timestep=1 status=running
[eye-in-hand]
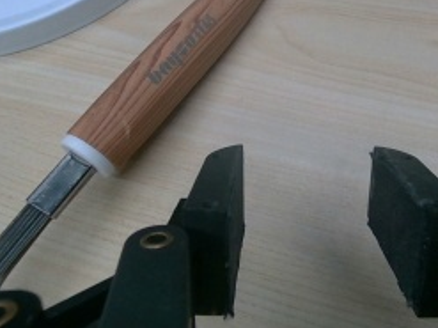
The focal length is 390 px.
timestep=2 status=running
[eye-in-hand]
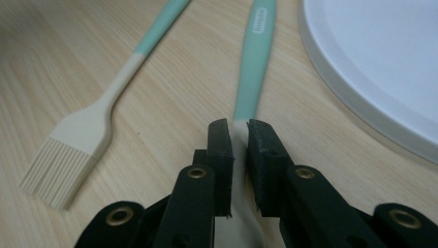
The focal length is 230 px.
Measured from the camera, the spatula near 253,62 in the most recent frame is 130 mm away.
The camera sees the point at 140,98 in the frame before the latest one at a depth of 143 mm.
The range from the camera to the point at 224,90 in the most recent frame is 132 mm.
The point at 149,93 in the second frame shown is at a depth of 137 mm.
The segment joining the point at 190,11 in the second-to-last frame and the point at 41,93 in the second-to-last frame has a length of 77 mm.
